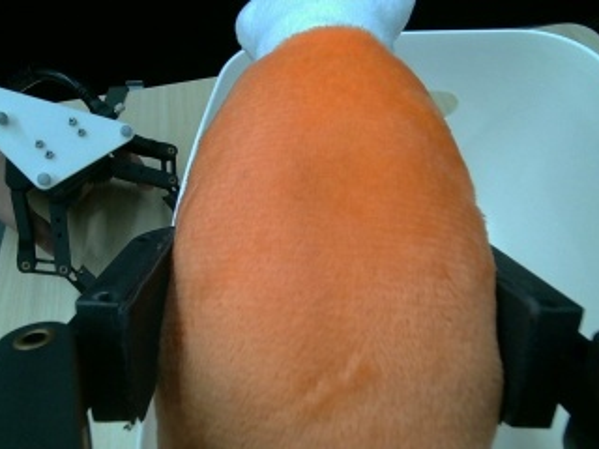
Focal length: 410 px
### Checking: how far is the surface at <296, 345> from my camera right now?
~6.1 cm

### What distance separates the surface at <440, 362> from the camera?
~6.3 cm

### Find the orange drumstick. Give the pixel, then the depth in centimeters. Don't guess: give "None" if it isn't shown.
<328, 244>, 6.5 cm

